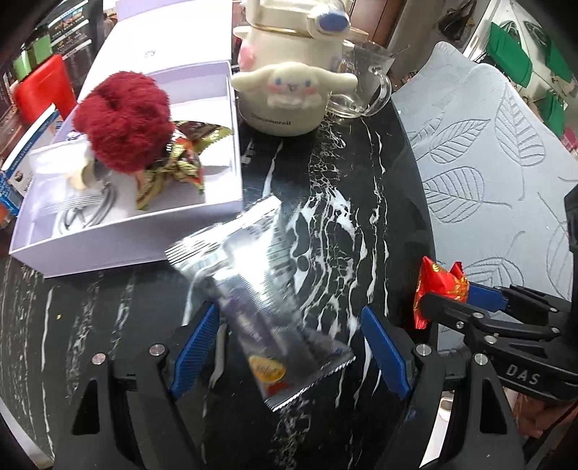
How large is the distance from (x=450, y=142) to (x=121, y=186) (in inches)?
17.52

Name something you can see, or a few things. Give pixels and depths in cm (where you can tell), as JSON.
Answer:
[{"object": "cream Cinnamoroll kettle", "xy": [289, 83], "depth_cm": 13.7}, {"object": "silver foil snack bag", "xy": [260, 289], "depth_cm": 9.8}, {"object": "lilac open box", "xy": [119, 239], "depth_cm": 10.9}, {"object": "glass mug", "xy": [361, 90]}, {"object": "grey leaf-patterned sofa", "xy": [488, 163]}, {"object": "red tin", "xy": [40, 90]}]

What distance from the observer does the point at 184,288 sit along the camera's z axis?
0.14 metres

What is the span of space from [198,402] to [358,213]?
0.20 metres

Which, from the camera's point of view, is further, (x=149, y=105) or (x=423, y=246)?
(x=423, y=246)

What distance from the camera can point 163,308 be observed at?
0.14m

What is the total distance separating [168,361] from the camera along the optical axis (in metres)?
0.07

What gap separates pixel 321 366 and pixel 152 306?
12.2cm

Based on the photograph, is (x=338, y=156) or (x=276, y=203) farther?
(x=338, y=156)

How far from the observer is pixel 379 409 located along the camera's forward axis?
127 millimetres

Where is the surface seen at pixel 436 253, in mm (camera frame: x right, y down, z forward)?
(206, 13, 257)

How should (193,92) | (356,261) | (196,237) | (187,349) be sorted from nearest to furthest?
(187,349), (196,237), (356,261), (193,92)

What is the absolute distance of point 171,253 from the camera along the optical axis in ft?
0.34

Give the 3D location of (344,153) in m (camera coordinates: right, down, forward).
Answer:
(0.063, -0.101, 0.226)

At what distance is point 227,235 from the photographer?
0.360 feet

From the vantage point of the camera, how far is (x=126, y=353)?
0.12 metres

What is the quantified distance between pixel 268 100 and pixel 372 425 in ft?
0.90

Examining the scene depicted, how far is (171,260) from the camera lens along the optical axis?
10.2 centimetres
